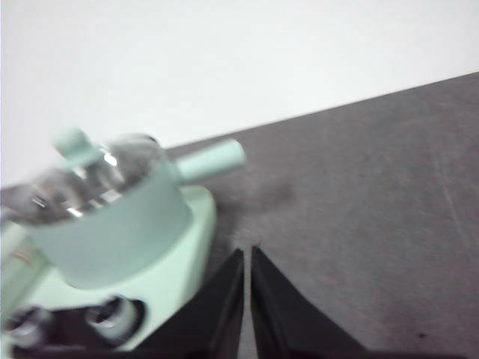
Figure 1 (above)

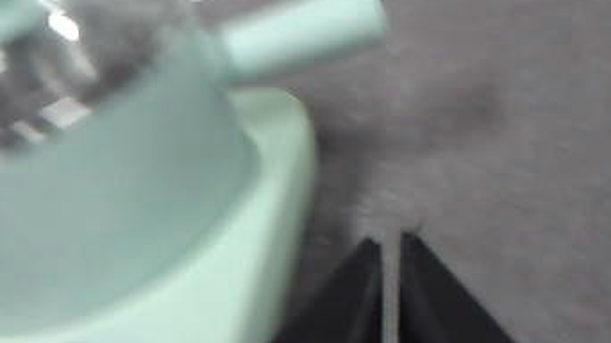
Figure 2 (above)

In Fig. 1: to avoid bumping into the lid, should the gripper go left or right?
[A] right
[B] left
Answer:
A
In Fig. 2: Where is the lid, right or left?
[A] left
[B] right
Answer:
A
